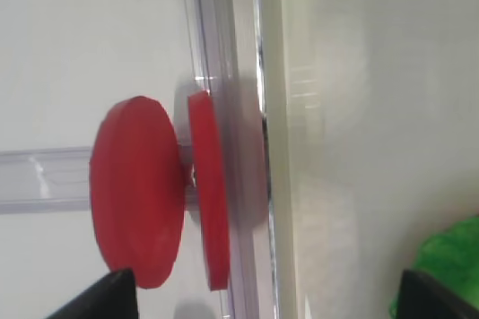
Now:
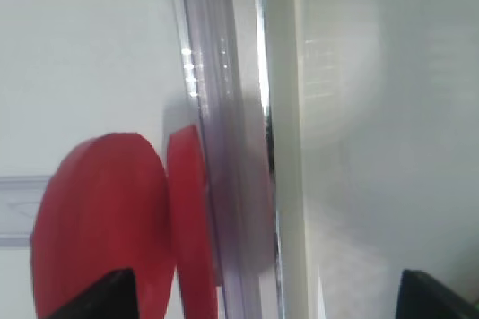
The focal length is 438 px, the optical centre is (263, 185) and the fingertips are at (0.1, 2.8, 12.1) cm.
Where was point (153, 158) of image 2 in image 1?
[168, 125]
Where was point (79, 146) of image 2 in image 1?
[117, 105]
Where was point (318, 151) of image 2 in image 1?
[303, 128]
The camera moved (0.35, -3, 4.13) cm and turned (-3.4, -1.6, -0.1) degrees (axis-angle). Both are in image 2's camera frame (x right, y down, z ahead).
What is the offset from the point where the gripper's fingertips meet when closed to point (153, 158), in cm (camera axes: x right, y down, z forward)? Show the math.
Match in image 1: (168, 125)
Lens distortion: small
Corrected for the turn = (168, 125) rotated by (3.4, 1.6, 0.1) degrees = (180, 99)
Parallax in y = 99 - 158 = -59 px
Pixels from centre = 99 - 185 = -86 px
Depth = (focal length * move down - pixels from centre * move ahead) / parallax = (438 * (-3) - (-86) * 4.13) / (-59) = (-1314 - (-355.18)) / (-59) = -958.82 / (-59) = 16.3 cm
Right of the camera = (x - centre x) * depth / focal length = (153 - 263) * 16.3 / 438 = -4.1 cm
Down from the camera = (y - centre y) * depth / focal length = (158 - 185) * 16.3 / 438 = -1.0 cm
Offset = (right, down, depth) - fingertips = (-4.1, -1.0, 16.3) - (0.1, 2.8, 12.1) = (-4.2, -3.8, 4.2) cm
Would the fingertips close on that exact spot? no
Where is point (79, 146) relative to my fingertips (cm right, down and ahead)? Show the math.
Match in image 1: (117, 105)
Lens distortion: small
Corrected for the turn = (117, 105) rotated by (3.4, 1.6, 0.1) degrees = (129, 78)
Parallax in y = 78 - 146 = -68 px
Pixels from centre = 78 - 185 = -107 px
Depth = (focal length * move down - pixels from centre * move ahead) / parallax = (438 * (-3) - (-107) * 4.13) / (-68) = (-1314 - (-441.91)) / (-68) = -872.09 / (-68) = 12.8 cm
Right of the camera = (x - centre x) * depth / focal length = (79 - 263) * 12.8 / 438 = -5.4 cm
Down from the camera = (y - centre y) * depth / focal length = (146 - 185) * 12.8 / 438 = -1.1 cm
Offset = (right, down, depth) - fingertips = (-5.4, -1.1, 12.8) - (0.1, 2.8, 12.1) = (-5.5, -3.9, 0.7) cm
Would the fingertips close on that exact spot? no
